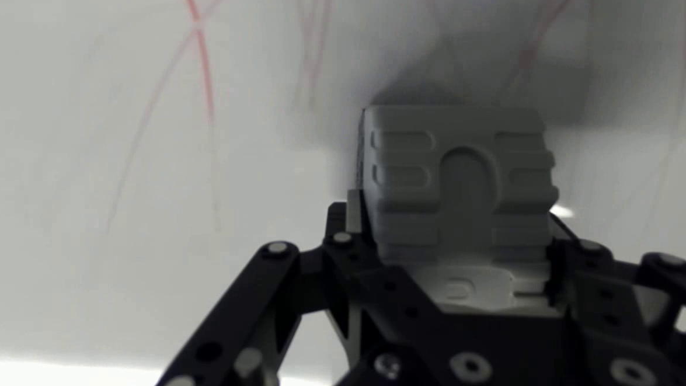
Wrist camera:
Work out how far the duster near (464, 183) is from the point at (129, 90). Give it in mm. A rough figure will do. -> 134 mm.
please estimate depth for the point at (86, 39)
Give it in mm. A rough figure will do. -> 164 mm.
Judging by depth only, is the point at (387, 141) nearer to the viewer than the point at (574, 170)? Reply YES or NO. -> YES.
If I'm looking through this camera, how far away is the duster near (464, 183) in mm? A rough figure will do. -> 136 mm.
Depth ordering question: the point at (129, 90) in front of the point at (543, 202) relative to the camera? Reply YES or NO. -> NO.
